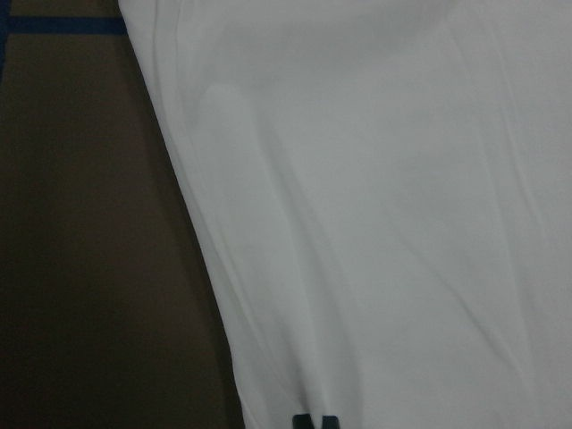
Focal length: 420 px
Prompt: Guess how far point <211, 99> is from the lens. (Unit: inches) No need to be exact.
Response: Estimated at 8 in.

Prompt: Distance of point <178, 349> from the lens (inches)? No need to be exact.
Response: Estimated at 7 in.

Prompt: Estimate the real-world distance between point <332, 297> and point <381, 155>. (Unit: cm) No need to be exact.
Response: Around 8 cm, point to point.

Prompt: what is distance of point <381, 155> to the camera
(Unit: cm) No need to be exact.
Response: The depth is 21 cm.

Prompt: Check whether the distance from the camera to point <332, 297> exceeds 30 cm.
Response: no

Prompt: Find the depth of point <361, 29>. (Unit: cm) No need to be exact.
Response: It's about 22 cm away.

